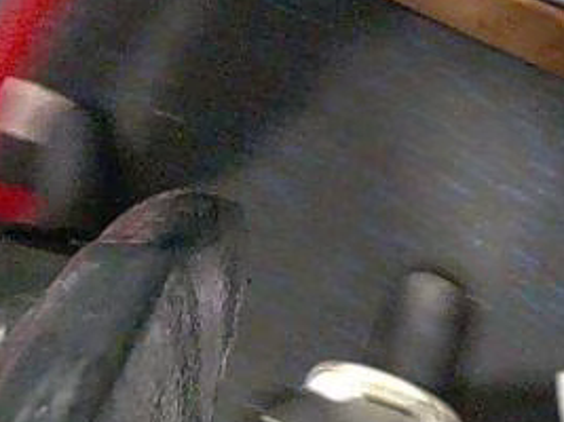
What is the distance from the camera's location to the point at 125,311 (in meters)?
0.07

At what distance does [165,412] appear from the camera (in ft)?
0.25

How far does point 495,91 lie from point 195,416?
22.77 inches

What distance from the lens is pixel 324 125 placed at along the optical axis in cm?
66.5

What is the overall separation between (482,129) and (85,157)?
307mm

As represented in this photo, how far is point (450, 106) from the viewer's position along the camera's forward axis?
639mm

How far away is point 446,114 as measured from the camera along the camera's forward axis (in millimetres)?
641

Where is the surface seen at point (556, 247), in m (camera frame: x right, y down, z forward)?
(0.206, 0.028, 0.628)

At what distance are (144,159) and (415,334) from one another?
0.26m

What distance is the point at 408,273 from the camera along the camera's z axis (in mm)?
658

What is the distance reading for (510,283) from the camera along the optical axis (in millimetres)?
639

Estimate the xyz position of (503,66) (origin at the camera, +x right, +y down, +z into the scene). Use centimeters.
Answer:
(16.8, -10.9, 62.7)

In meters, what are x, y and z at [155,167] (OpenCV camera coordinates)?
(-0.100, -0.036, 0.702)

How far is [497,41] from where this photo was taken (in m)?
0.69

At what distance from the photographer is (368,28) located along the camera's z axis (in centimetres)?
65.1
